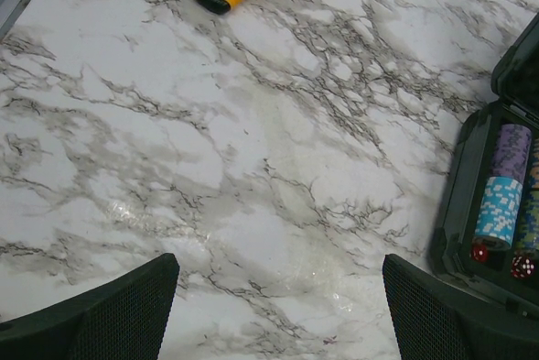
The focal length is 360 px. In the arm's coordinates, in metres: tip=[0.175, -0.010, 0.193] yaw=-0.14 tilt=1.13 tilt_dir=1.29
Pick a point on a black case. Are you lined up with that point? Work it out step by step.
Black case: at (537, 79)
Where the gripper would land if lowered vertically: (225, 283)
Gap right in the image: about 0.336 m
Gap up in the image: about 0.234 m
Image right, in the arm's axes = (cos(yaw), sin(yaw)) = (cos(-0.14), sin(-0.14)) = (0.990, -0.140)
Image up, in the arm's axes = (-sin(yaw), cos(yaw)) = (0.140, 0.990)
Move = gap right * image right + gap up * image up = 0.336 * (0.990, -0.140) + 0.234 * (0.140, 0.990) = (0.365, 0.185) m
New position = tip + move = (0.175, -0.010) + (0.365, 0.185) = (0.540, 0.175) m
Distance to move = sqrt(0.365^2 + 0.185^2) = 0.409 m
Lined up (within 0.02 m)? 0.409 >= 0.02, so no
